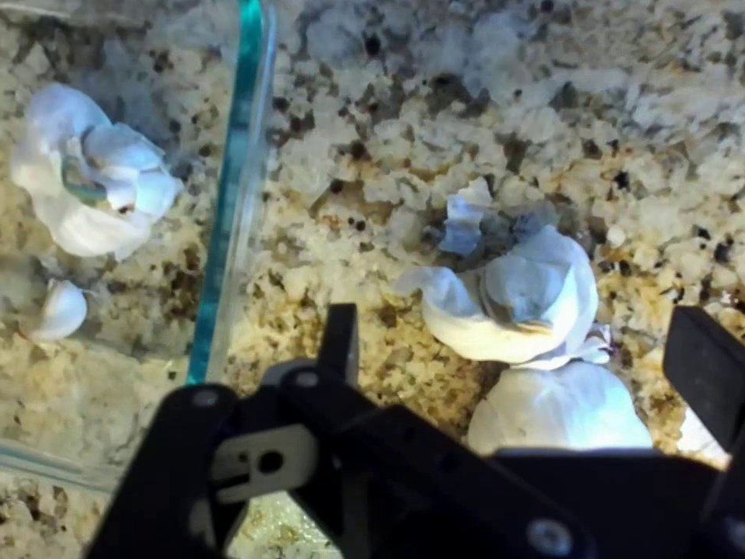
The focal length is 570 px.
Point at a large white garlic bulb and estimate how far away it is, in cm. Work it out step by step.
Pixel: (99, 214)
Edge pixels: (48, 227), (122, 123)
Apparent span = √((122 − 48)² + (227 − 123)²) = 128 px
Physical span ≈ 4.2 cm
Distance = focal length × physical span / apparent span = 570 × 4.2 / 128 = 18.7 cm
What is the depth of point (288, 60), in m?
0.208
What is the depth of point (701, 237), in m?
0.202
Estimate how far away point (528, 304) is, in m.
0.177
